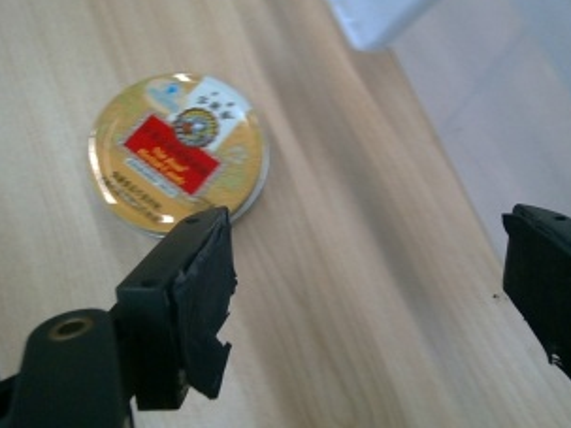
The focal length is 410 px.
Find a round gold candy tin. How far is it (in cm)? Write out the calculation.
Position in the image: (178, 151)
Opposite edges: (93, 171), (260, 132)
Size in pixels = √((260 - 93)² + (171 - 132)²) = 171 px
Actual size ≈ 6.7 cm
Distance = focal length × actual size / size in pixels = 410 × 6.7 / 171 = 16.1 cm
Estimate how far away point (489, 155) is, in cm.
20.6
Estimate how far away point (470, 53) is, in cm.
21.9
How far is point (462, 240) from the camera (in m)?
0.193
